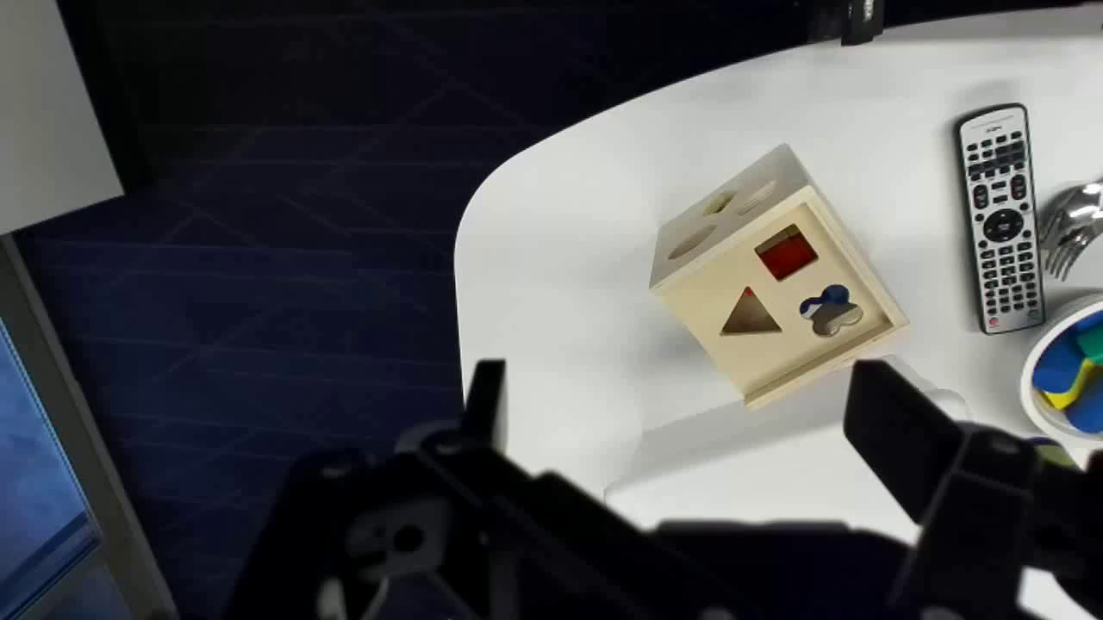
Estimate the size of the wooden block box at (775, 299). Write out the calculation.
Actual size ≈ 18.5 cm
Edge pixels: (706, 197), (825, 372)
Size in pixels = √((825 - 706)² + (372 - 197)²) = 212 px
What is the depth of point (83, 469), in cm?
212.7
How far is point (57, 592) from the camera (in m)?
2.18
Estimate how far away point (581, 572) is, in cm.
8.0
